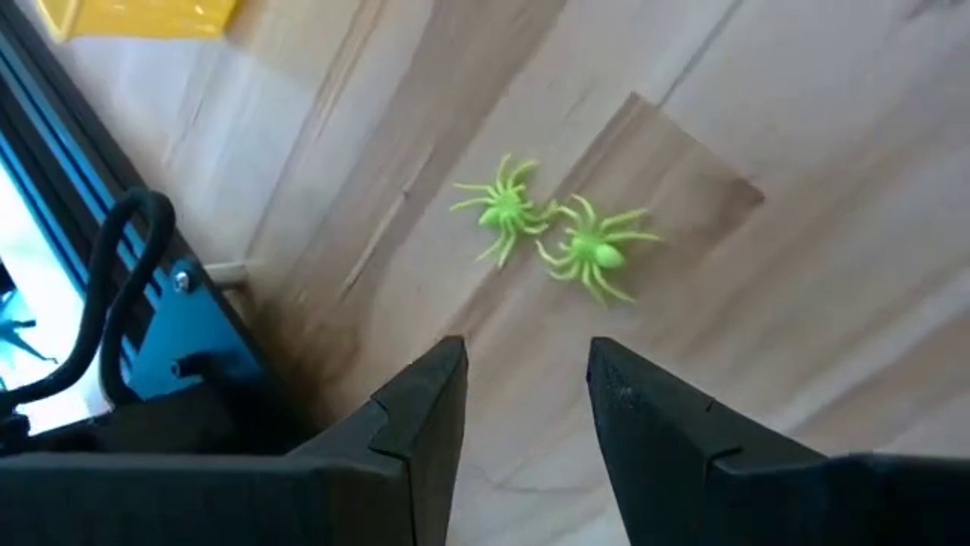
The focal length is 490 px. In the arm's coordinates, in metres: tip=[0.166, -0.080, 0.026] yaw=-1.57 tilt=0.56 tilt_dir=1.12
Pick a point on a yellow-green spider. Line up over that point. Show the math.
Yellow-green spider: pixel (594, 255)
Going straight down, the gripper lands at: (591, 327)
Gap right in the image ≈ 0.001 m
Gap up in the image ≈ 0.022 m
Image right, in the arm's axes = (cos(yaw), sin(yaw)) = (cos(-1.57), sin(-1.57)) = (0.001, -1.000)
Image up, in the arm's axes = (-sin(yaw), cos(yaw)) = (1.000, 0.001)
Move = gap right × image right + gap up × image up = 0.001 × (0.001, -1.000) + 0.022 × (1.000, 0.001) = (0.022, -0.001) m
New position = tip + move = (0.166, -0.080) + (0.022, -0.001) = (0.188, -0.081) m
Distance to move = √(0.022² + (-0.001)²) = 0.022 m
Already lined up (within 0.02 m)? 0.022 ≥ 0.02, so no
